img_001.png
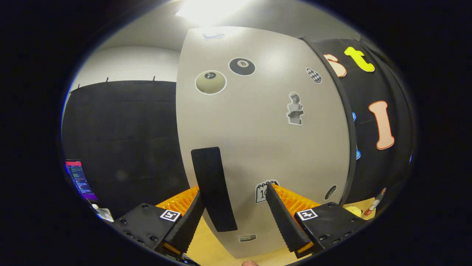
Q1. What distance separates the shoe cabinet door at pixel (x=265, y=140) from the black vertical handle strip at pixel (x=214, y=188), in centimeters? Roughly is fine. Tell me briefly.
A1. I'd say 9cm.

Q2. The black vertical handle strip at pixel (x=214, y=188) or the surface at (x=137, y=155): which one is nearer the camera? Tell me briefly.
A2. The black vertical handle strip at pixel (x=214, y=188) is nearer the lens.

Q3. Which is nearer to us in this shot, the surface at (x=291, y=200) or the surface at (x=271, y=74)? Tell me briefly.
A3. The surface at (x=291, y=200) is nearer the lens.

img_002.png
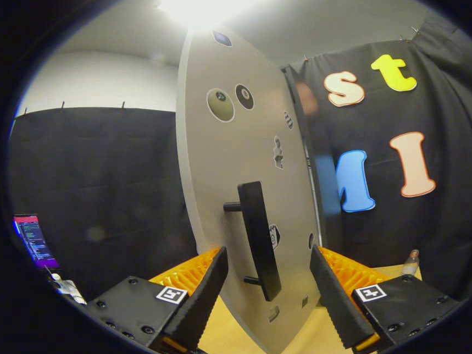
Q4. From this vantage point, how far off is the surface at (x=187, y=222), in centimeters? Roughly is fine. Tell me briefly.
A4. Depth: 122cm.

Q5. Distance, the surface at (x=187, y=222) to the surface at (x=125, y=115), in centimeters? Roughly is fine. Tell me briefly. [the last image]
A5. I get 98cm.

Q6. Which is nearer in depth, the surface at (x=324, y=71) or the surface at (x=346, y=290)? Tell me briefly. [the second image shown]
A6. The surface at (x=346, y=290) is nearer.

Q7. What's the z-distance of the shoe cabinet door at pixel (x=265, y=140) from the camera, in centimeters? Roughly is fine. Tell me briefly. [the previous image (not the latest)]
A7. The shoe cabinet door at pixel (x=265, y=140) sits about 16cm away.

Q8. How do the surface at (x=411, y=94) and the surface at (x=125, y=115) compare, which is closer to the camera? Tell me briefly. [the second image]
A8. The surface at (x=411, y=94) sits closer.

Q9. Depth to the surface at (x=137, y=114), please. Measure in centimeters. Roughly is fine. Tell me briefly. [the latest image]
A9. Somewhere near 110cm.

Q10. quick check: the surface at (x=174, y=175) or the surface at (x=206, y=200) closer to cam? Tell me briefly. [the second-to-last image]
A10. The surface at (x=206, y=200) sits closer.

